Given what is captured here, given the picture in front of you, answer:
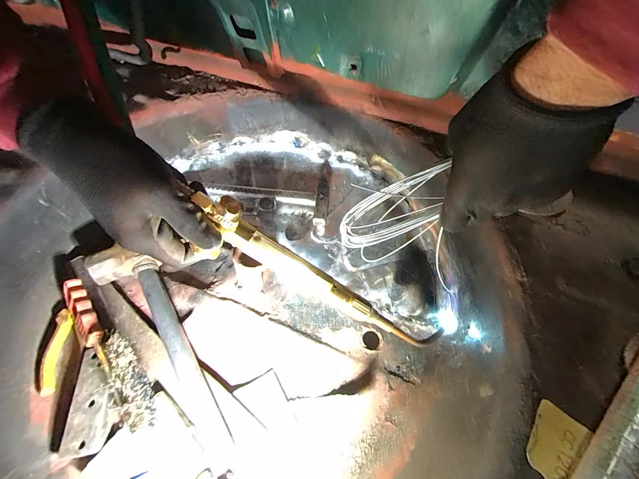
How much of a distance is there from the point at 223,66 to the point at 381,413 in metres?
0.60

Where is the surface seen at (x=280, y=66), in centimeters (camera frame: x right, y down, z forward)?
(-5.7, -25.5, 40.4)

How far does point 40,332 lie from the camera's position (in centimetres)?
38.3

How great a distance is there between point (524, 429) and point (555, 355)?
0.241ft

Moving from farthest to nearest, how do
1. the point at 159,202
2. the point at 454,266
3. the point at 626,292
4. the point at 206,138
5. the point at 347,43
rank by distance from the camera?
the point at 206,138 > the point at 454,266 > the point at 347,43 > the point at 626,292 > the point at 159,202

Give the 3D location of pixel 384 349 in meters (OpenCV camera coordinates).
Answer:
(0.091, 0.155, 0.387)

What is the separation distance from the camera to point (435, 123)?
397mm

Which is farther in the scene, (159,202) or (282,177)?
(282,177)

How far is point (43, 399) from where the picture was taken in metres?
0.34

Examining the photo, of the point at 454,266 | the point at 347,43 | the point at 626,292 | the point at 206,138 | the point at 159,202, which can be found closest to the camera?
the point at 159,202

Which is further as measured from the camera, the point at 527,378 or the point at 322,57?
the point at 322,57

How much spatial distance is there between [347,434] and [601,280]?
12.79 inches

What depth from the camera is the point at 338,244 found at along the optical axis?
1.489 feet

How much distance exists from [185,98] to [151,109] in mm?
56

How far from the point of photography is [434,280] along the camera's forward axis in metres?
0.41

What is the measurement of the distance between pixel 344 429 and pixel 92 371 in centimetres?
32.5

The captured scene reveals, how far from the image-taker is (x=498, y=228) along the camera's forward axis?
12.33 inches

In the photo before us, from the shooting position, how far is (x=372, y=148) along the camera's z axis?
0.47 metres

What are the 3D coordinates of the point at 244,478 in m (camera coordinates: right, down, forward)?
(-0.081, 0.261, 0.300)

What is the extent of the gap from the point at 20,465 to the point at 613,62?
60.2cm

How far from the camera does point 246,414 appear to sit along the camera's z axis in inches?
13.15

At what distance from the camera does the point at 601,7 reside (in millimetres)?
140

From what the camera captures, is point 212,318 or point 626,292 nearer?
point 626,292
